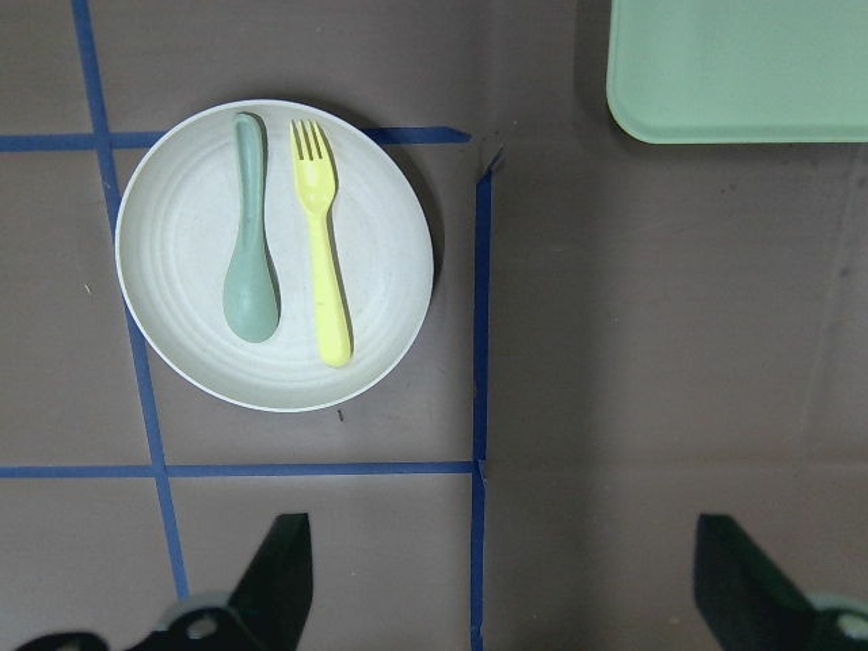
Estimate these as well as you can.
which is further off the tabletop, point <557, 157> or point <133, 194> Point <133, 194>.
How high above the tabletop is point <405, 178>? About 0.6 inches.
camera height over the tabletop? About 16.4 inches.
